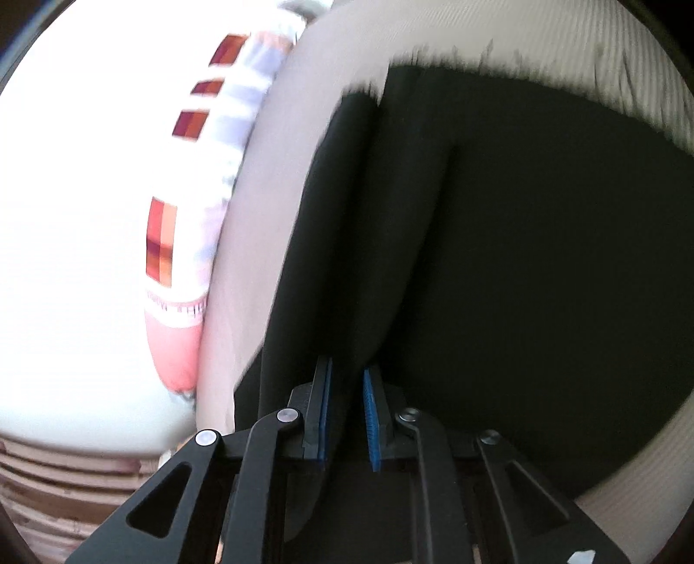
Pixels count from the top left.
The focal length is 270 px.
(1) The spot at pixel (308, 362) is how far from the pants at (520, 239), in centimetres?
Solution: ~10.9 cm
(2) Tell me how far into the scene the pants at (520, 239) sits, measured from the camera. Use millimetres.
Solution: ~82 mm
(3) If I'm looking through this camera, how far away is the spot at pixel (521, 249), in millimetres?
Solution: ~82 mm
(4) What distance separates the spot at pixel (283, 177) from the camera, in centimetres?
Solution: ~26.2 cm
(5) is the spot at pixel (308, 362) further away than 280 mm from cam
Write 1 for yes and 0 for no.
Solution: 0
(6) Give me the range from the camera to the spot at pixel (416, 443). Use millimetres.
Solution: ~69 mm
